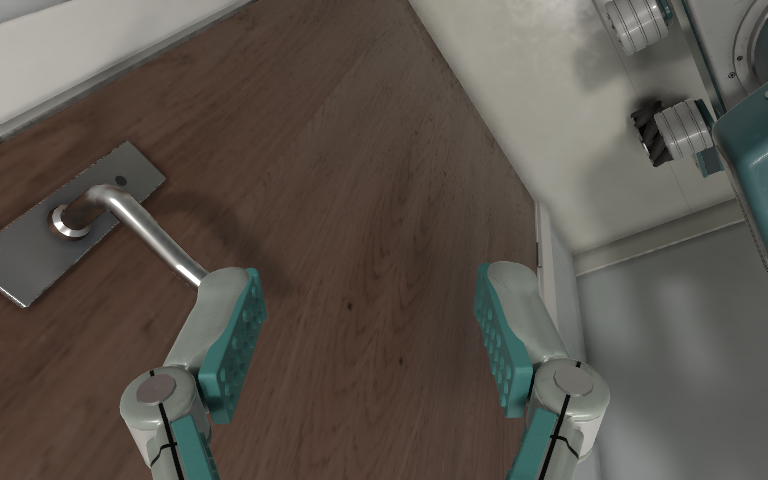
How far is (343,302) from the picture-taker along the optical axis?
20.99 inches

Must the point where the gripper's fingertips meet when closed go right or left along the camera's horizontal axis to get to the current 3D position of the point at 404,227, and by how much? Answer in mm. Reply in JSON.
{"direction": "right", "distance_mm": 33}

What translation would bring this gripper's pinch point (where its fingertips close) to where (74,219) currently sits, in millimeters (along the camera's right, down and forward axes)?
(-191, -29, 190)

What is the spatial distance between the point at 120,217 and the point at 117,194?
0.014 m

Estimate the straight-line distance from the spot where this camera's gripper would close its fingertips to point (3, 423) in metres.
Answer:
0.260

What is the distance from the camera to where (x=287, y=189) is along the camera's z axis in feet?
1.735

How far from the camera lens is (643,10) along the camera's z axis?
0.716m

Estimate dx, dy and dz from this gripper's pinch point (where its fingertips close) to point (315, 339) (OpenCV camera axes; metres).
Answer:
(-0.063, 0.081, 0.358)

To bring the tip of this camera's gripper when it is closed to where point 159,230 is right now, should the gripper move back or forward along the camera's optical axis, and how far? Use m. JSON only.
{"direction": "forward", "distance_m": 0.189}

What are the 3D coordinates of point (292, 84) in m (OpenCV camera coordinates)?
(-0.114, -0.194, 0.614)

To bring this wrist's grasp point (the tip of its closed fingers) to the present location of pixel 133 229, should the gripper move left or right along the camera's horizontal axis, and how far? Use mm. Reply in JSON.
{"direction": "left", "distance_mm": 150}

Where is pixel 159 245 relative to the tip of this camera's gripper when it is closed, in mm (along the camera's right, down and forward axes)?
(-136, -12, 188)

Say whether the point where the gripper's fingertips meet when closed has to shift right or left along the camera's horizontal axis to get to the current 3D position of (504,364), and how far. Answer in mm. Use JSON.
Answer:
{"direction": "right", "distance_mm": 28}

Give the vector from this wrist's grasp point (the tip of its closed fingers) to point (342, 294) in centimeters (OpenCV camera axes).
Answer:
(-4.2, 4.4, 41.8)

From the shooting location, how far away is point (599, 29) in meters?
1.099

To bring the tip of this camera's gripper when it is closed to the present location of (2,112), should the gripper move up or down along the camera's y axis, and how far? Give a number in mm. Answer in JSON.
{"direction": "up", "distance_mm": 96}

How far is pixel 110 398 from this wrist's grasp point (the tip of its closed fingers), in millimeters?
269

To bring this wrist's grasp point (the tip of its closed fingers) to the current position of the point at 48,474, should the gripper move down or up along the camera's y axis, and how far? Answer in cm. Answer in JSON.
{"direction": "down", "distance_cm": 11.3}

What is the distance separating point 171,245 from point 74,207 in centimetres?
6.3

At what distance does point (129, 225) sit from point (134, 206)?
0.012 metres
